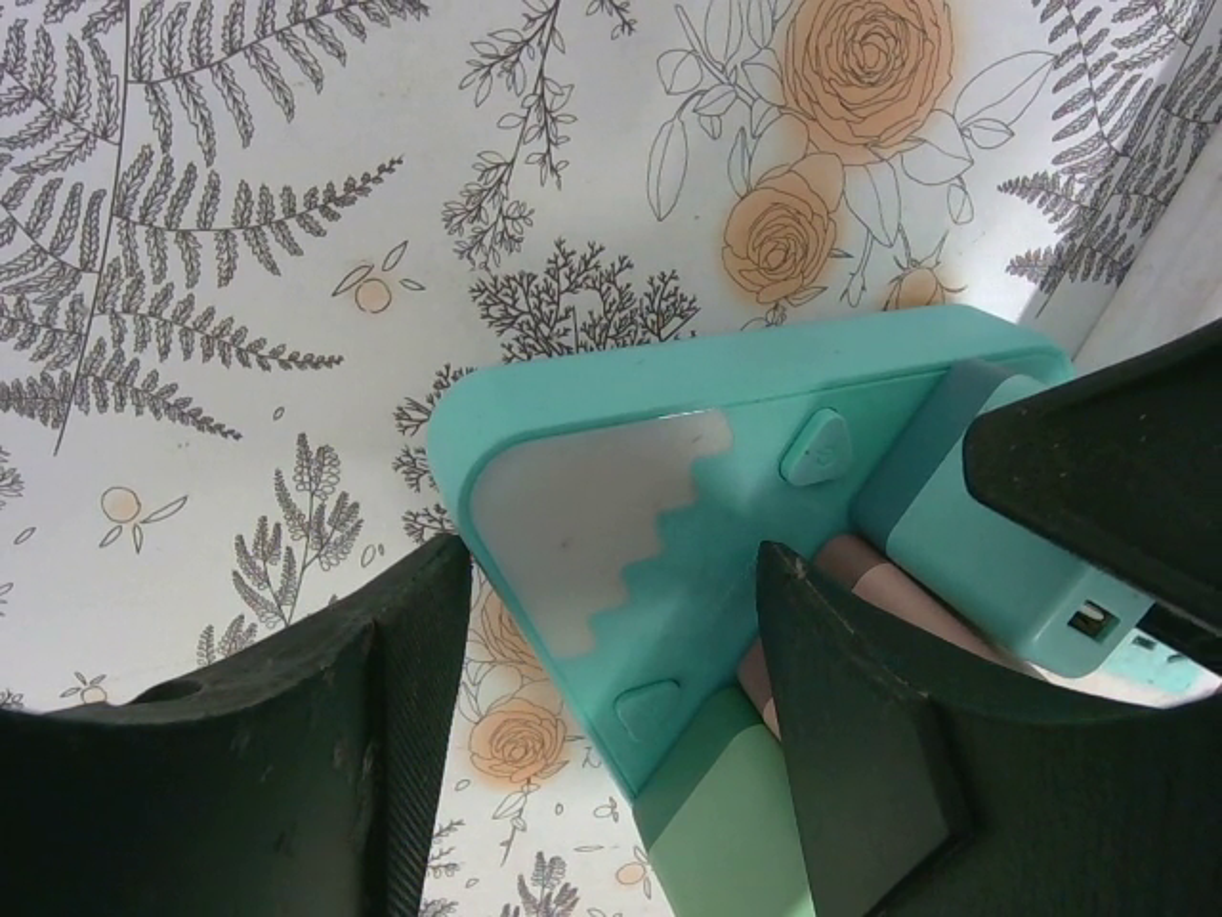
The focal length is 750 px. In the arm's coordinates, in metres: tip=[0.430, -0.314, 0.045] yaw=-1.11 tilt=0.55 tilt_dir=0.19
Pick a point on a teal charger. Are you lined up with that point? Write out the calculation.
Teal charger: pixel (1051, 606)
Going straight down, the gripper lands at: (610, 554)
Offset right in the image ≈ 0.064 m
Offset up in the image ≈ 0.006 m, ignoring height (the point only appears below the landing spot because of the viewpoint)
Image right, in the arm's axes = (cos(yaw), sin(yaw)) = (cos(-1.11), sin(-1.11)) = (0.445, -0.896)
Image up, in the arm's axes = (-sin(yaw), cos(yaw)) = (0.896, 0.445)
Move = offset right × image right + offset up × image up = 0.064 × (0.445, -0.896) + 0.006 × (0.896, 0.445) = (0.034, -0.055) m
New position = tip + move = (0.430, -0.314) + (0.034, -0.055) = (0.464, -0.369) m
Distance to move = √(0.034² + (-0.055)²) = 0.065 m
Lined up (within 0.02 m)? 0.065 ≥ 0.02, so no
